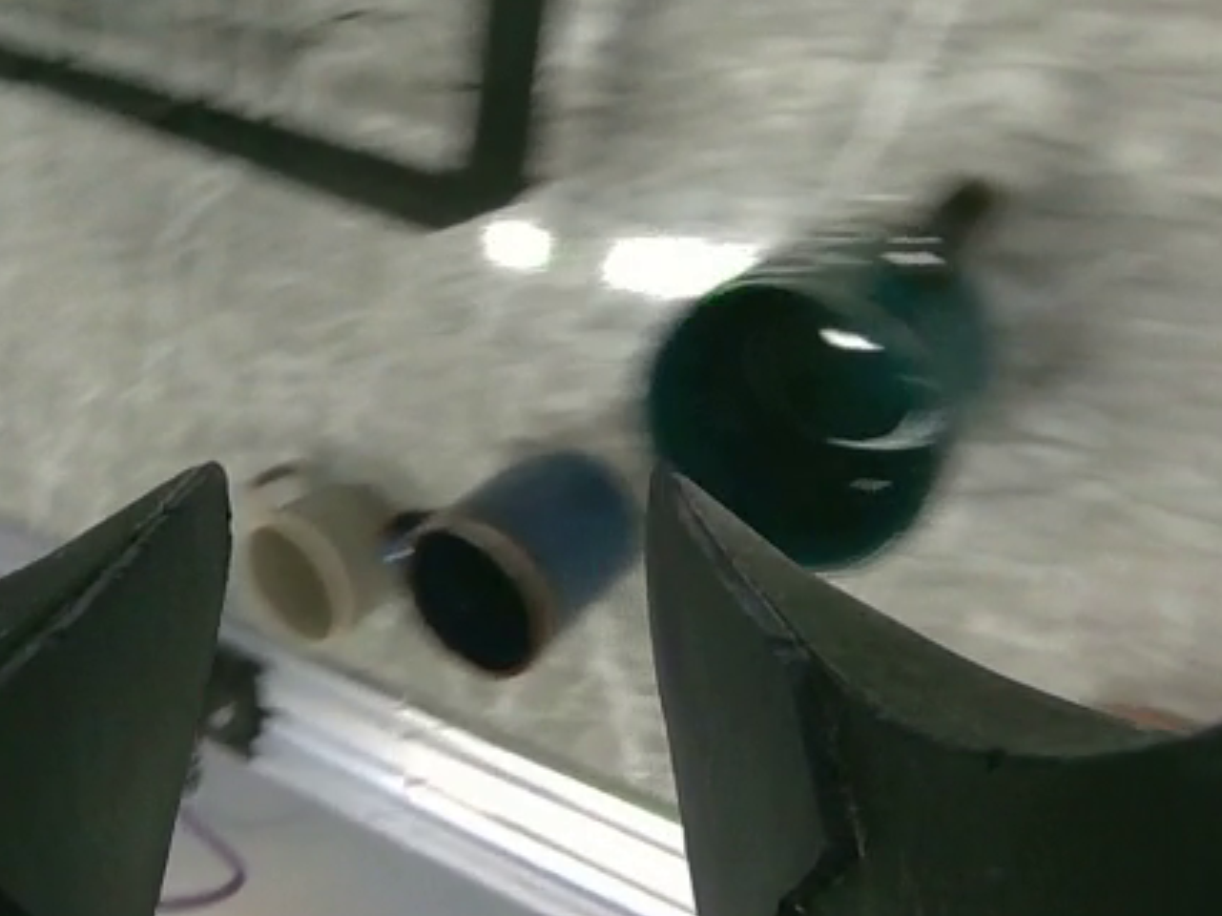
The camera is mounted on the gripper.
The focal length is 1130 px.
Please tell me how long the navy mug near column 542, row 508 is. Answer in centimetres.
9.4 cm

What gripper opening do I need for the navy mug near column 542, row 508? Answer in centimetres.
5.9 cm

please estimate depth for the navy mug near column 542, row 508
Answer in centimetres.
41.4 cm

